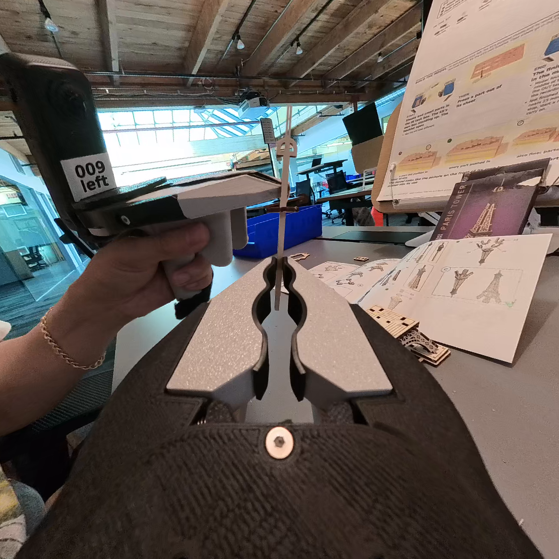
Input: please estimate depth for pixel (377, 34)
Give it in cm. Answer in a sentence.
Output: From the viewpoint of this photo, pixel (377, 34) is 482.2 cm away.
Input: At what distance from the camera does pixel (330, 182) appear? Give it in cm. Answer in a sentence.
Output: The distance from the camera to pixel (330, 182) is 469.6 cm.
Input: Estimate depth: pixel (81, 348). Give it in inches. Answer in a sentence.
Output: The camera is separated from pixel (81, 348) by 8.4 in.
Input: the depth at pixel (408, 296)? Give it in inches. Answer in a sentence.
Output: The estimated depth of pixel (408, 296) from the camera is 11.1 in.
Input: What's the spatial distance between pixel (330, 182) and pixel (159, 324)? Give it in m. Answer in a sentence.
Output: Measured in 3D, the distance from pixel (330, 182) to pixel (159, 324) is 4.902 m.
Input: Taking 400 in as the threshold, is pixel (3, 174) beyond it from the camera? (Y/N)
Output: N
